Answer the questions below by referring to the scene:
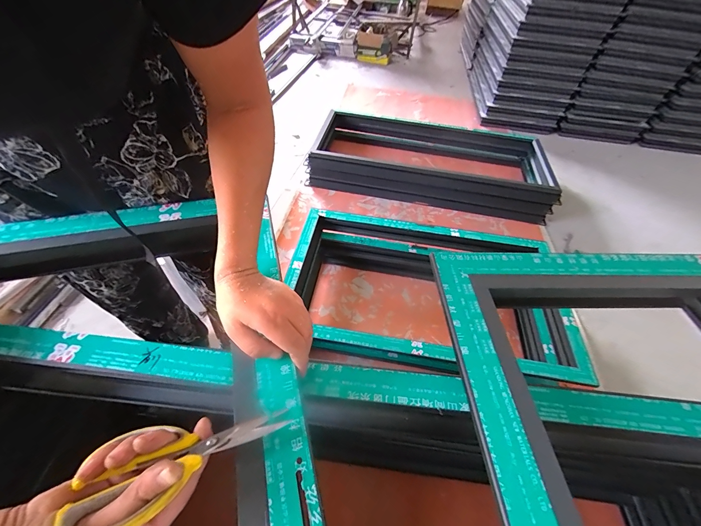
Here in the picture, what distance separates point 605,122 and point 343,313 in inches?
94.28

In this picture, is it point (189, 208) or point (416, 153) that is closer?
point (189, 208)

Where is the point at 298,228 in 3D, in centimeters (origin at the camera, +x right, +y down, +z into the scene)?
(-26.3, -17.2, 151.7)

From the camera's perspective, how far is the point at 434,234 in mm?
1252

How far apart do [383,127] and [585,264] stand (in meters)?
1.68

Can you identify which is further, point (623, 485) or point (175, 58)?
point (623, 485)

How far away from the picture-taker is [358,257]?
131.5cm

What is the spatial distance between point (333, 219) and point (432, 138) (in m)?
1.06

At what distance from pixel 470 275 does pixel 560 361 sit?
2.578ft

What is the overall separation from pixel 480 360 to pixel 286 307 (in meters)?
0.23

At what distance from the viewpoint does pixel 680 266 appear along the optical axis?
46.3cm

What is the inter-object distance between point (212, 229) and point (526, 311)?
1.04 metres

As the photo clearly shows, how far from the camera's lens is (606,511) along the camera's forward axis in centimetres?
82.6

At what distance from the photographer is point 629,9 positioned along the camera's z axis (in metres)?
1.56

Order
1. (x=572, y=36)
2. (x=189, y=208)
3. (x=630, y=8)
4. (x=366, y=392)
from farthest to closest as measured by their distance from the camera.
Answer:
(x=572, y=36), (x=630, y=8), (x=189, y=208), (x=366, y=392)

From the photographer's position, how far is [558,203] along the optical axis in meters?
1.50

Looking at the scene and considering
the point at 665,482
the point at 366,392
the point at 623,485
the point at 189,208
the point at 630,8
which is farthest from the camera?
the point at 630,8

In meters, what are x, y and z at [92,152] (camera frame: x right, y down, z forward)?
(-0.333, -0.142, 0.390)

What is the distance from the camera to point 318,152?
5.296 ft

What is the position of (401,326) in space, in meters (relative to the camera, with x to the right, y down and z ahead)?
(0.194, 0.243, 1.147)

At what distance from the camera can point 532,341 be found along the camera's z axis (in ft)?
3.42

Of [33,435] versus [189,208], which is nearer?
[189,208]

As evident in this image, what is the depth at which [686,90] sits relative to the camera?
1.78 m
